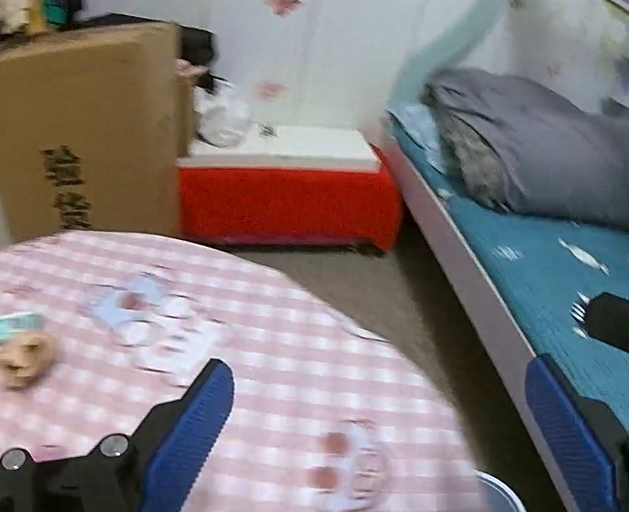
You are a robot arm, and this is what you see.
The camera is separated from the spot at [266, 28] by 127.4 centimeters.
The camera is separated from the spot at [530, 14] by 126.4 centimeters.
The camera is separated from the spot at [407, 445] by 23.0 centimeters.
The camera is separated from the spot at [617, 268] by 92.5 centimeters.
